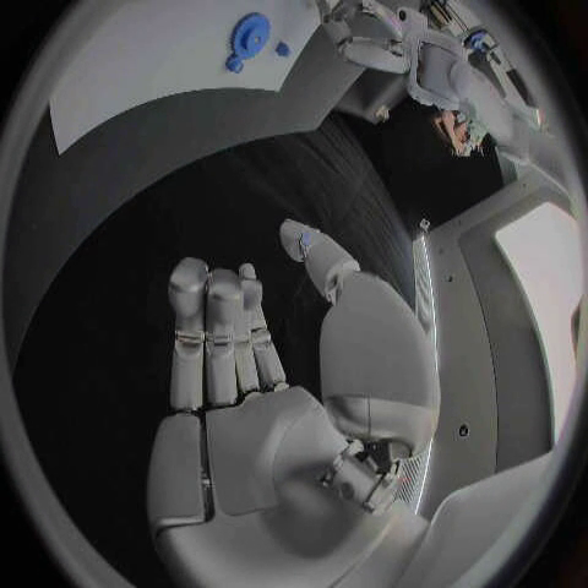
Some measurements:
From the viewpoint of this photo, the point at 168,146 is 18.2 centimeters away.
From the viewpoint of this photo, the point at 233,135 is 29.8 centimeters away.
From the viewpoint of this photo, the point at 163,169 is 20.9 centimeters away.
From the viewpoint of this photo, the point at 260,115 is 30.7 centimeters away.
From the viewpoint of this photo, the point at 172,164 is 21.9 centimeters away.
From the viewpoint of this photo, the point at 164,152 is 18.4 centimeters away.
